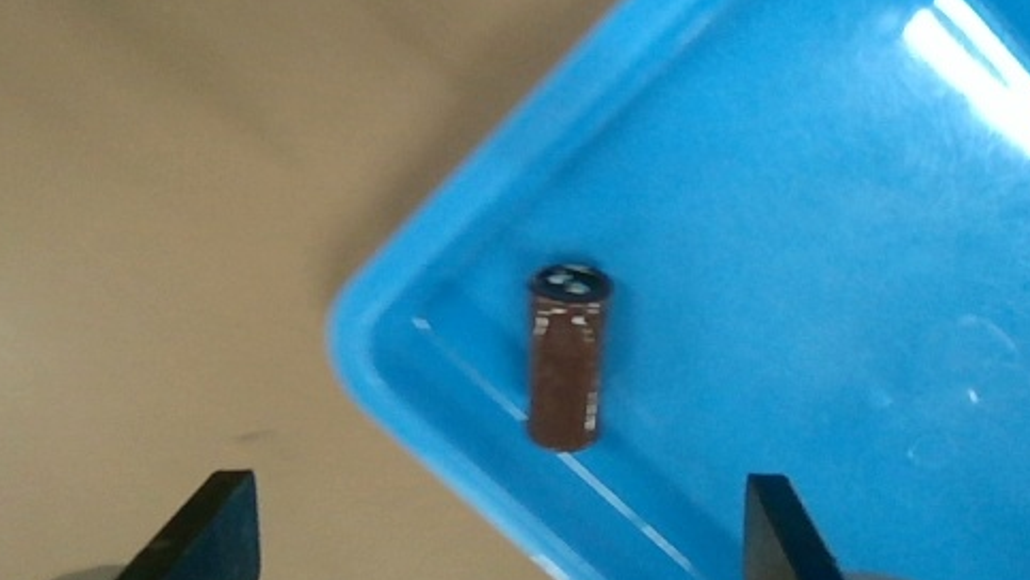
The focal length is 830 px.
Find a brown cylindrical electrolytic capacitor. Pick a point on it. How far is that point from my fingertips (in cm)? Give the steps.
Where the fingertips would meet: at (500, 519), depth ~ 16.4 cm
Brown cylindrical electrolytic capacitor: at (570, 352), depth ~ 27.7 cm
Ahead = object depth - fingertip depth = 27.7 - 16.4 = 11.3 cm
Right of the fingertips ~ 1.6 cm
Down from the fingertips ~ -1.4 cm
Distance = sqrt(ahead**2 + right**2 + down**2) = sqrt(11.3**2 + 1.6**2 + (-1.4)**2) = 11.5 cm
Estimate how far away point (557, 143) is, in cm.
25.4
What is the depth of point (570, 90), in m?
0.243
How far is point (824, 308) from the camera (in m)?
0.282
